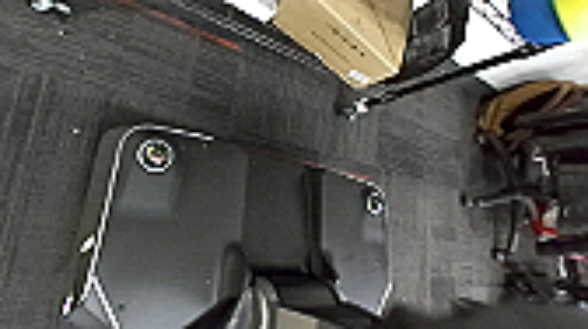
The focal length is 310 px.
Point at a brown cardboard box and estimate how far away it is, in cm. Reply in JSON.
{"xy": [351, 33], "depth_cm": 72.2}
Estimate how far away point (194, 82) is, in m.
0.852
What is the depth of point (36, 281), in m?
0.630
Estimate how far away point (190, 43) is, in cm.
85.2
